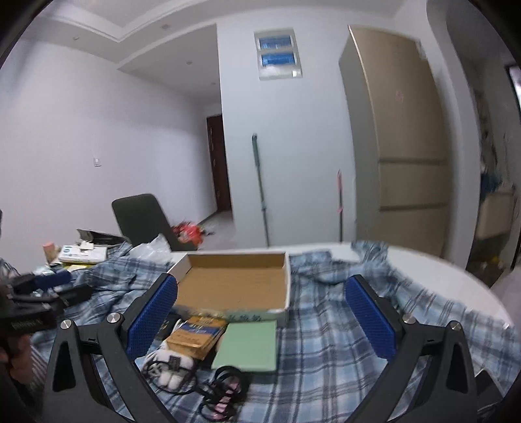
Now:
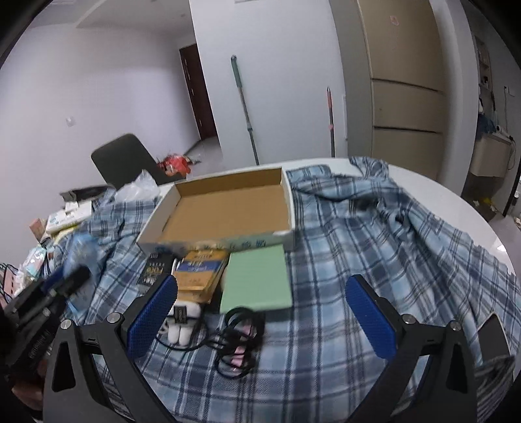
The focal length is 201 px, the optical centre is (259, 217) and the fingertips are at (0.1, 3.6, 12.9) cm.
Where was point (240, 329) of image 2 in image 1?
[227, 383]
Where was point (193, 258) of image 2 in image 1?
[195, 321]
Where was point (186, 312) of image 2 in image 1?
[180, 362]
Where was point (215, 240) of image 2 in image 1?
[216, 310]
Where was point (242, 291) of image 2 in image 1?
[234, 354]
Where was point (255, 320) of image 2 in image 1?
[242, 380]
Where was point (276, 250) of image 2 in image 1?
[269, 325]
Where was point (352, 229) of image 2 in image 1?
[343, 310]
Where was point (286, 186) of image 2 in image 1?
[286, 270]
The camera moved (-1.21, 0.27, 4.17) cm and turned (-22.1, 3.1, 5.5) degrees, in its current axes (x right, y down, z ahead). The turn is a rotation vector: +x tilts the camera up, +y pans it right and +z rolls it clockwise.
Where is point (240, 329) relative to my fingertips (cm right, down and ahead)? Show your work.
In image 1: (227, 383)
Lens distortion: too large to triangulate
Depth ≈ 18.5 cm
Right of the camera ≈ -2.0 cm
Down from the camera ≈ 11.7 cm
Offset = (right, down, depth) - fingertips = (-2.0, 11.7, 18.5) - (0.1, 3.6, 12.9) = (-2.1, 8.1, 5.6) cm
Between the fingers? no
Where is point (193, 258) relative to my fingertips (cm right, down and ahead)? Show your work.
In image 1: (195, 321)
Lens distortion: too large to triangulate
Depth ≈ 25.1 cm
Right of the camera ≈ -8.6 cm
Down from the camera ≈ 5.4 cm
Offset = (right, down, depth) - fingertips = (-8.6, 5.4, 25.1) - (0.1, 3.6, 12.9) = (-8.7, 1.8, 12.2) cm
Between the fingers? no
